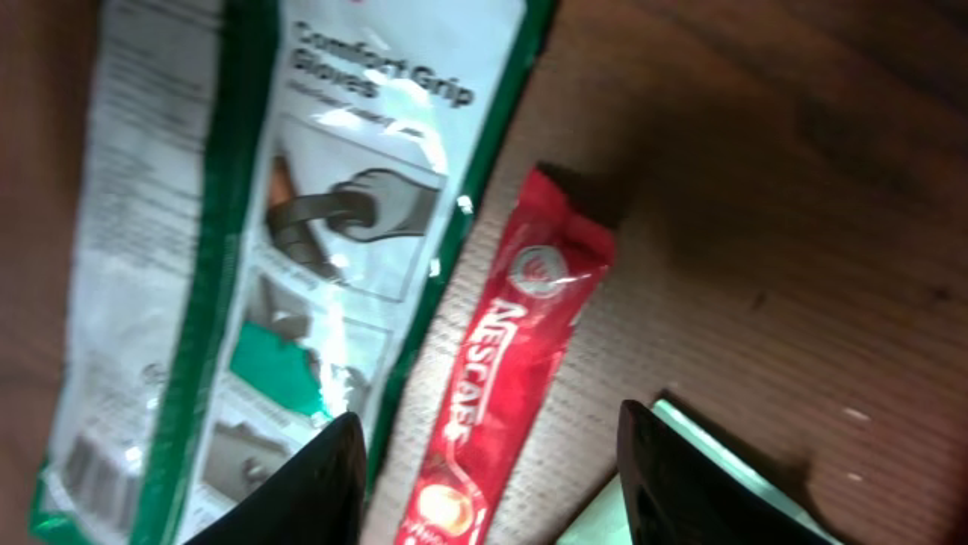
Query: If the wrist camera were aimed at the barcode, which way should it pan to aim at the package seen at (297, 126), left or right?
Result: right
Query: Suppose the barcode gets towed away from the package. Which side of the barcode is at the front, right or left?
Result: left
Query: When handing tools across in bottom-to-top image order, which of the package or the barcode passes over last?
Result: the package
